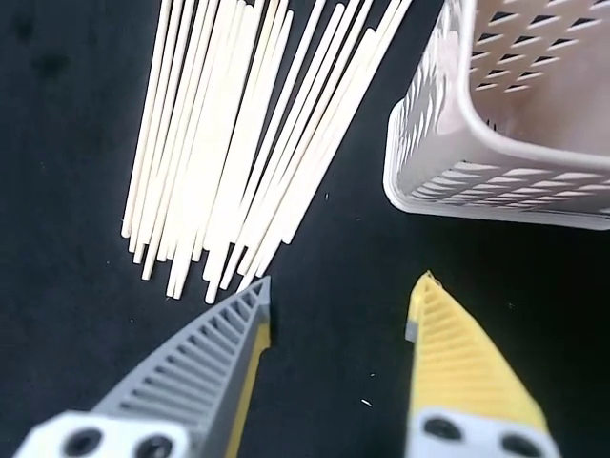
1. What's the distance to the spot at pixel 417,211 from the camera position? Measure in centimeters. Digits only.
26.8
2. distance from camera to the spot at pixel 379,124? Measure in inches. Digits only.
10.8
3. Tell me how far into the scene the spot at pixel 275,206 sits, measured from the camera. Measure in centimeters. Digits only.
27.4
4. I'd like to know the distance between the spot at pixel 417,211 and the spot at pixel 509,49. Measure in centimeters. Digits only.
10.4
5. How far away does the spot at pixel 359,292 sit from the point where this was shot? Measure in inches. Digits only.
10.6
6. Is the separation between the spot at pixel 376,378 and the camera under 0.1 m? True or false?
False.
